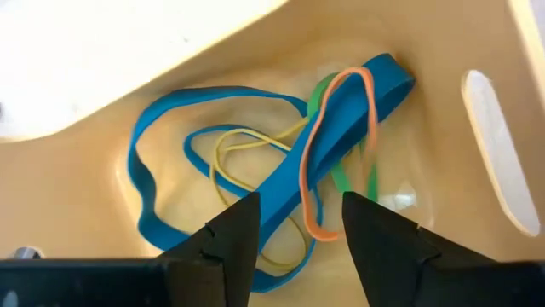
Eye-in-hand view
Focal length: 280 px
- how should u move the fingers to reach the bin at (462, 42) (side, height, depth)
- 1.5 in to the right, 2.3 in up and 0.8 in back
